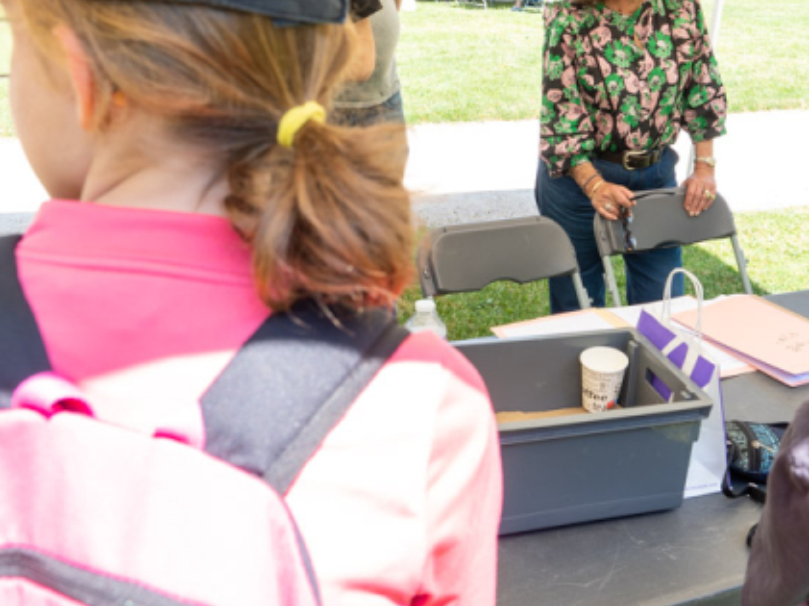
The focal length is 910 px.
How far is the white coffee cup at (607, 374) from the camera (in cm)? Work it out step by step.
Opposite edges: (602, 345), (602, 411)
True span ≈ 13.4 cm
Span in the image = 411 - 345 = 66 px
Depth = focal length · true span / span in the image = 910 · 13.4 / 66 = 184.8 cm
